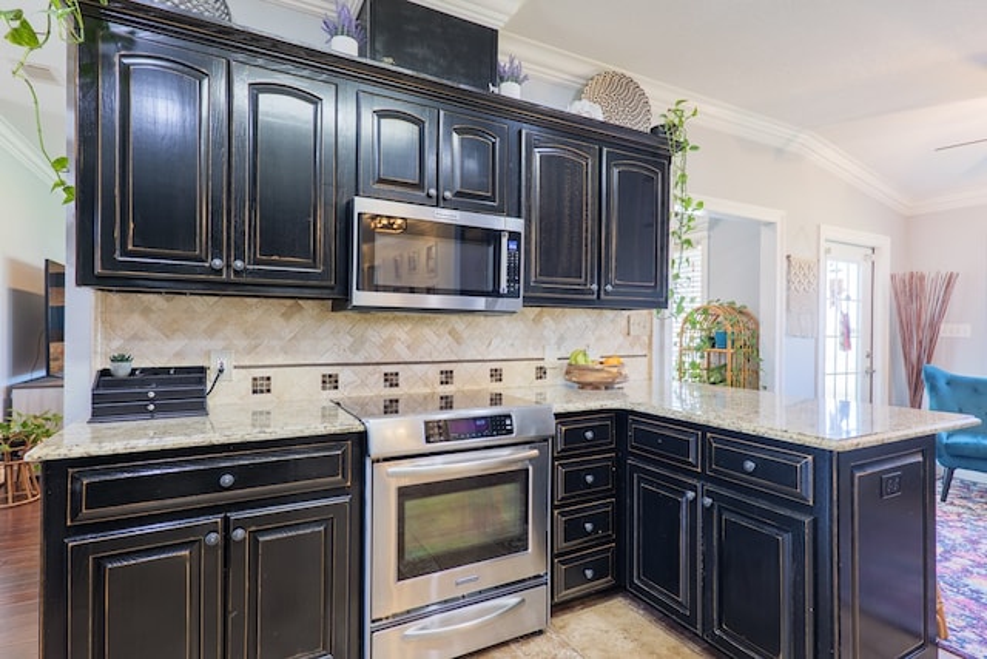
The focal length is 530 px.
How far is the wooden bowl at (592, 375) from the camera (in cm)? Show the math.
Opposite edges: (564, 376), (627, 377)
Real size ≈ 33.8 cm
Size in pixels = √((627 - 564)² + (377 - 376)²) = 63 px
Distance from the camera = focal length · real size / size in pixels = 530 · 33.8 / 63 = 284.3 cm
